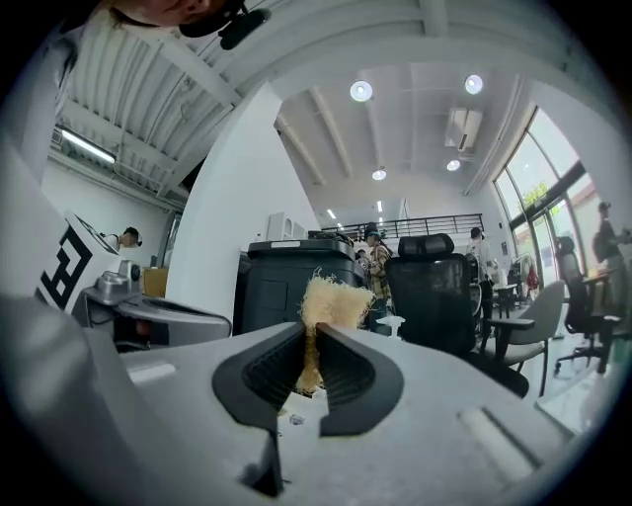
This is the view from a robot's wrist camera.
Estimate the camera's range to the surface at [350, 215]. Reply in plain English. The camera sees the surface at [350, 215] at a depth of 6.7 m.
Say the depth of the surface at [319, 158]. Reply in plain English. The estimated depth of the surface at [319, 158] from the camera is 5.3 m.
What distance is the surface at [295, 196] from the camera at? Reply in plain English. The depth of the surface at [295, 196] is 3.0 m.
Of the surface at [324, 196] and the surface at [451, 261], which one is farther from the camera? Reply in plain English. From the camera's viewpoint, the farther of the surface at [451, 261] and the surface at [324, 196] is the surface at [324, 196].
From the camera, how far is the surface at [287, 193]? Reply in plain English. Looking through the camera, the surface at [287, 193] is about 2.7 m away.
